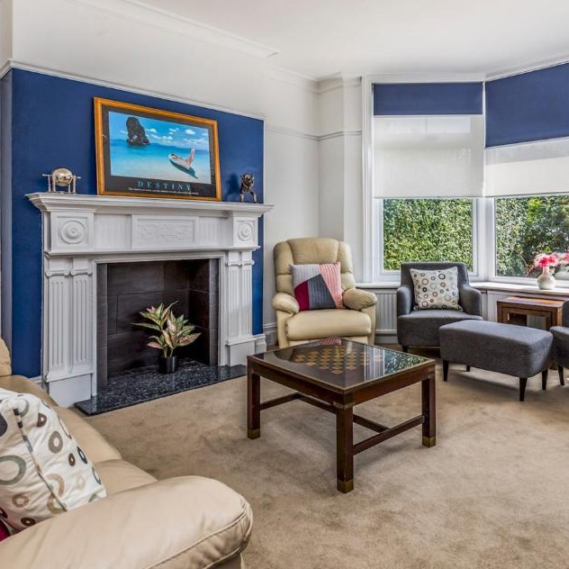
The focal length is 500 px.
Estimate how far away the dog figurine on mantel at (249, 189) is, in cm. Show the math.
Opposite edges: (248, 172), (248, 203)
Actual size ≈ 27.4 cm
Size in pixels = 203 - 172 = 31 px
Distance from the camera = focal length · actual size / size in pixels = 500 · 27.4 / 31 = 441.9 cm
